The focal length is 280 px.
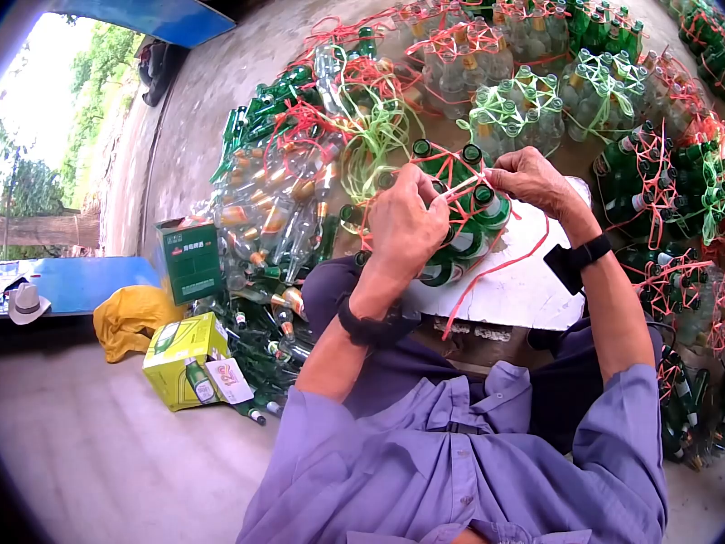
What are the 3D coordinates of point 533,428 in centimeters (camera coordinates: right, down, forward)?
(26.5, 25.0, 33.1)

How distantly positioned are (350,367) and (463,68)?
0.742m

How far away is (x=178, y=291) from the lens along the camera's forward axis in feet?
2.748

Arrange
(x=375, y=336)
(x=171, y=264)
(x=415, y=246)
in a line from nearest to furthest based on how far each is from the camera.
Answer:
(x=415, y=246) < (x=375, y=336) < (x=171, y=264)

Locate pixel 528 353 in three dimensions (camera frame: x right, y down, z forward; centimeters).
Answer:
(46.6, 23.2, 66.6)

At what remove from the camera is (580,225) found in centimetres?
24.2

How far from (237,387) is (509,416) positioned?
78.7 centimetres

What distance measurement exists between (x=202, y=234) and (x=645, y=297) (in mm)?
1282

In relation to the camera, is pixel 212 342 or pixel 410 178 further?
pixel 212 342

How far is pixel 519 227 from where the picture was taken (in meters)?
0.513

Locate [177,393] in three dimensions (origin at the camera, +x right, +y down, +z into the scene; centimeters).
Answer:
(-64.0, 40.7, 73.5)

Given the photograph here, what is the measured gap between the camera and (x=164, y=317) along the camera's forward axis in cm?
117.3

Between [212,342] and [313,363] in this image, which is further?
[212,342]

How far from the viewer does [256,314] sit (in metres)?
1.056

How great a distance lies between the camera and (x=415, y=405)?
0.428m

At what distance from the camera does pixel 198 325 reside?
88.7 cm

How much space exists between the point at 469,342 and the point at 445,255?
0.464 m

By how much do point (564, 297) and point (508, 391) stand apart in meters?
0.248

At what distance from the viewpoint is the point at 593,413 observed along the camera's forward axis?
0.196 metres

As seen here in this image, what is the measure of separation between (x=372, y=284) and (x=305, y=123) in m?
0.785

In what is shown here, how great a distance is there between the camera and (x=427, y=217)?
274 mm

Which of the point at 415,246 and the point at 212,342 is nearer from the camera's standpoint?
the point at 415,246

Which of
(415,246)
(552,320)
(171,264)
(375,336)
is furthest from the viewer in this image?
(171,264)
